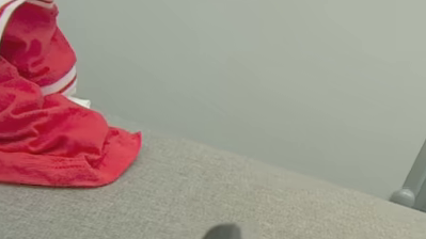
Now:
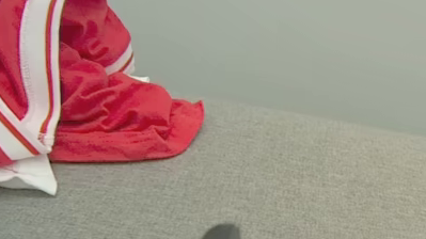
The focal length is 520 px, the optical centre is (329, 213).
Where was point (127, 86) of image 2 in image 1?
[63, 110]
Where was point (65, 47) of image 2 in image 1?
[3, 62]
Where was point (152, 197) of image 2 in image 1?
[70, 227]
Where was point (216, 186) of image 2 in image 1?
[140, 222]
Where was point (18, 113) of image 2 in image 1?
out of view
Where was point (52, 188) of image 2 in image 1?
out of view
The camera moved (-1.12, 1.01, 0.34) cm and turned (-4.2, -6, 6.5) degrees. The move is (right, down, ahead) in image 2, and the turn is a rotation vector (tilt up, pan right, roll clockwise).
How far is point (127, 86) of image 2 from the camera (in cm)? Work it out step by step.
Same point in image 1: (63, 110)
Lens distortion: small
Without the rotation = (63, 110) rotated by (4.2, 6, -6.5) degrees = (114, 103)
Shift in y = 103 - 86 = 17 px
Pixels from centre = 103 - 213 = -110 px
Depth = (focal length × move down - pixels from centre × move ahead) / shift = (520 × 1.01 - (-110) × 0.34) / 17 = (525.2 - (-37.4)) / 17 = 562.6 / 17 = 33.1 cm
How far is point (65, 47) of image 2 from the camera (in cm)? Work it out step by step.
Same point in image 1: (3, 62)
Lens distortion: too large to triangulate
Depth ≈ 33.5 cm
